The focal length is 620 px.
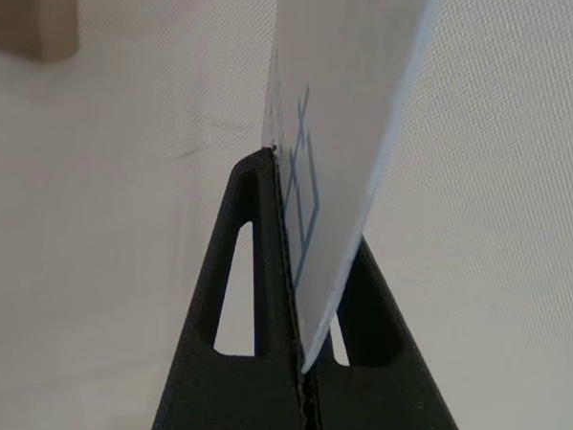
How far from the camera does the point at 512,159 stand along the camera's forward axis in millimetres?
224

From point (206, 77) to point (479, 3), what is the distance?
0.346 feet

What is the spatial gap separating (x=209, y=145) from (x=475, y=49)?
0.377ft

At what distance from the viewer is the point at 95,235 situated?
32.1 centimetres

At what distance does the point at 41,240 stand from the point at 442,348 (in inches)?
8.58

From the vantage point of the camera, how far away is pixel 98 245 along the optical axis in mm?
325

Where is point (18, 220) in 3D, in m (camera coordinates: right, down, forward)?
(-0.150, 0.003, 0.331)

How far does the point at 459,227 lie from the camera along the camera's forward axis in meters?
0.248

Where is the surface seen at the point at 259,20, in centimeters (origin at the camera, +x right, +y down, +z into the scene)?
(-1.0, -7.1, 22.6)

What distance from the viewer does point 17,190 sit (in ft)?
1.036

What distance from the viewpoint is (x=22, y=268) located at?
0.356 metres

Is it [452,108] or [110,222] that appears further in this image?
[110,222]

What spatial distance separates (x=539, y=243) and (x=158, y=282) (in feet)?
0.608

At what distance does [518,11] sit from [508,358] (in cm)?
15.2

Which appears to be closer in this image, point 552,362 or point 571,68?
point 571,68

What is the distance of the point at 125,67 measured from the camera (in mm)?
256

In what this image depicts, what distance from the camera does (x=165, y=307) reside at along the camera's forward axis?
1.112 ft

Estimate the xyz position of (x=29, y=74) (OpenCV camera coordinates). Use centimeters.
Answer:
(-11.7, -6.4, 26.9)

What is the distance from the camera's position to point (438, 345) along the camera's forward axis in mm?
286

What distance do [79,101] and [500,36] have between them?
175 millimetres
